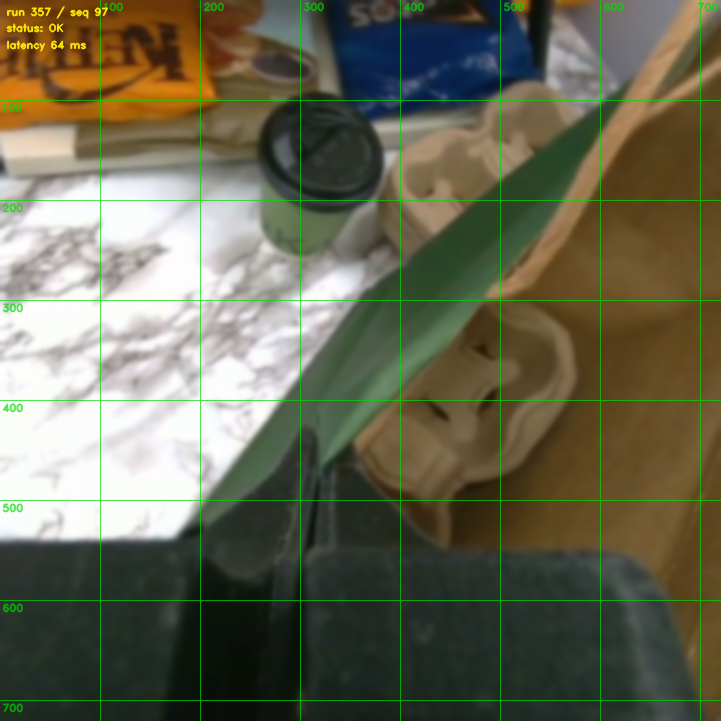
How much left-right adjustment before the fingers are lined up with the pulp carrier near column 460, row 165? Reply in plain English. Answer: Compared with the fingertips, the pulp carrier near column 460, row 165 sits off to the side by 0.099 m to the right.
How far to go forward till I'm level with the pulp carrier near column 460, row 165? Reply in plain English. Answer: The axial distance from the jaws to the pulp carrier near column 460, row 165 is 0.367 m.
